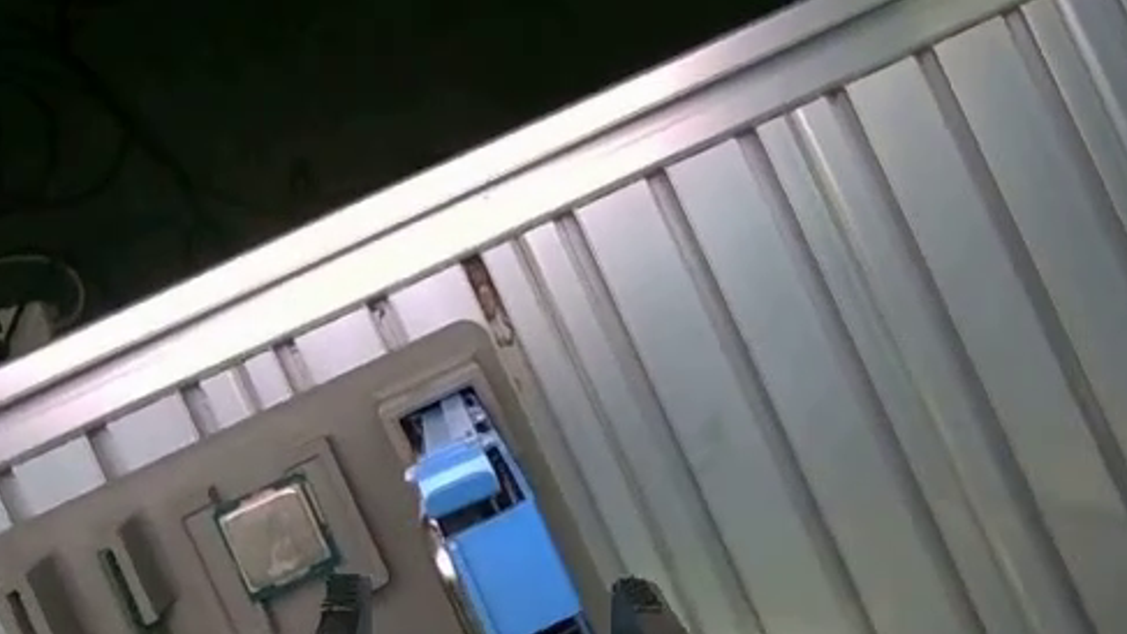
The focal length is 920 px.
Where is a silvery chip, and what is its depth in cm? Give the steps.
Location: (274, 540)
Edge pixels: (257, 493), (295, 582)
Apparent size = sqrt((295 - 257)^2 + (582 - 493)^2) = 97 px
Real size ≈ 3.6 cm
Depth = focal length * real size / apparent size = 920 * 3.6 / 97 = 34.1 cm
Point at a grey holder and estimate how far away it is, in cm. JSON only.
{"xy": [105, 568], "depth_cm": 31.7}
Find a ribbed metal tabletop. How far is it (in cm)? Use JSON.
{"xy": [848, 290], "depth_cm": 36.1}
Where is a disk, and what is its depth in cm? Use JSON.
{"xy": [491, 563], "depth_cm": 19.6}
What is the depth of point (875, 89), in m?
0.36
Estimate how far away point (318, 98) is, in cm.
119.6
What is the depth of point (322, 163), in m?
1.19
